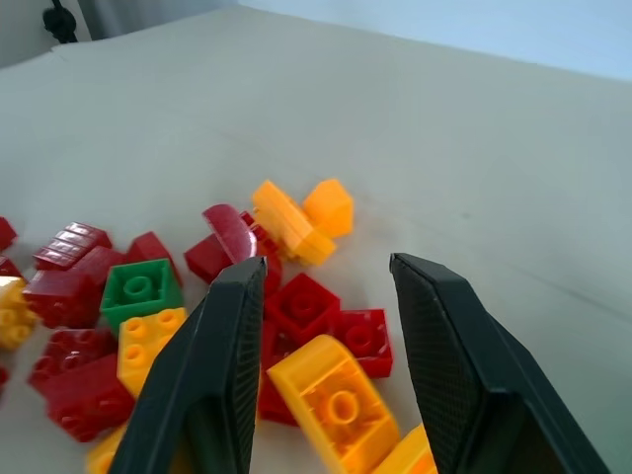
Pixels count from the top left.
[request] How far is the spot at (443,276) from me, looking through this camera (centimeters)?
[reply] 7.8
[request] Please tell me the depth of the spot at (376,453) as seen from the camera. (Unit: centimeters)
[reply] 13.8
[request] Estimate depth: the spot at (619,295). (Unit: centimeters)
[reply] 21.7
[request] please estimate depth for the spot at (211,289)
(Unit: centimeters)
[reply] 7.4
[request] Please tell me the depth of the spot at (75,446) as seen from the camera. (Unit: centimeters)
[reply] 16.8
